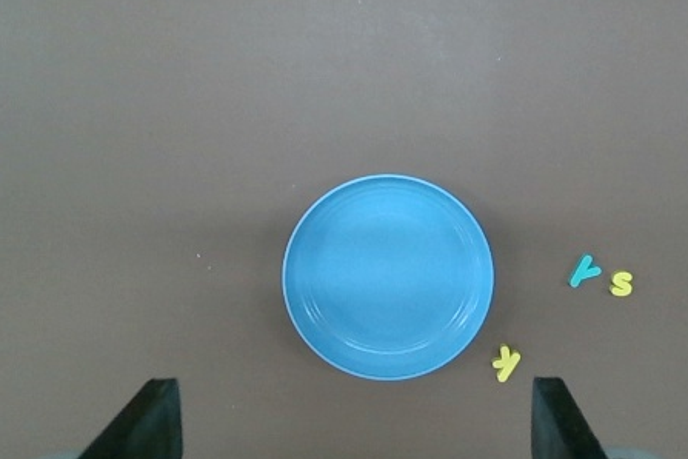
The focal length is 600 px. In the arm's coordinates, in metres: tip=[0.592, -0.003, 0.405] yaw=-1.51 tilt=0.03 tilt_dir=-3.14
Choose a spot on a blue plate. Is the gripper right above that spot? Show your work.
Blue plate: pixel (388, 278)
Where the gripper would land: (385, 182)
Gap right in the picture ≈ 0.000 m
Gap up in the picture ≈ -0.095 m
Picture right, in the arm's axes = (cos(yaw), sin(yaw)) = (cos(-1.51), sin(-1.51)) = (0.061, -0.998)
Picture up, in the arm's axes = (-sin(yaw), cos(yaw)) = (0.998, 0.061)
Move = gap right × picture right + gap up × picture up = 0.000 × (0.061, -0.998) + (-0.095) × (0.998, 0.061) = (-0.095, -0.006) m
Goal = tip + move = (0.592, -0.003) + (-0.095, -0.006) = (0.497, -0.009) m
Length of the move = √((-0.095)² + (-0.006)²) = 0.095 m
Lined up (within 0.02 m)? 0.095 ≥ 0.02, so no
